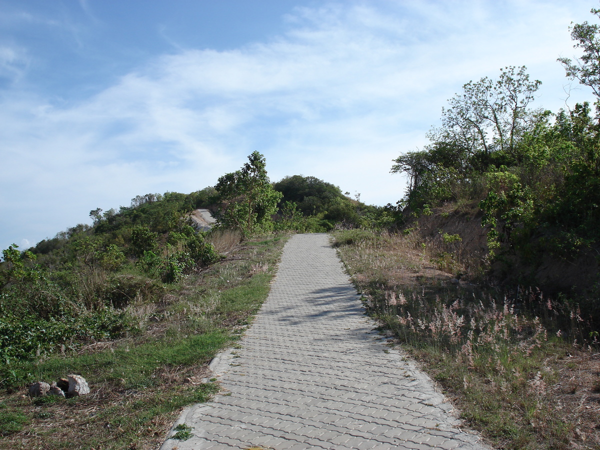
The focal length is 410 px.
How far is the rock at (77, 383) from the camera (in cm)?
482.4
